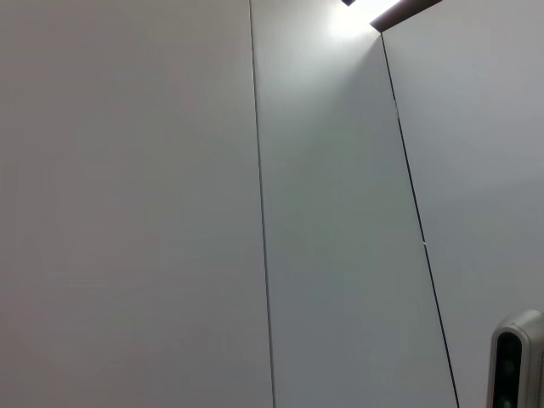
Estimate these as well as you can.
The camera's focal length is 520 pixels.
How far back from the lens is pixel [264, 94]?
approximately 0.693 m
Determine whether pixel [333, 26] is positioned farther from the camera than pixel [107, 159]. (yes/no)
yes
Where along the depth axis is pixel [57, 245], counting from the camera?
approximately 0.413 m
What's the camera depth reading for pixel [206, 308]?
approximately 0.504 m
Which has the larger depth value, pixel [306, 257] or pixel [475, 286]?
pixel [475, 286]
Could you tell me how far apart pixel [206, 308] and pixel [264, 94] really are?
approximately 0.318 m
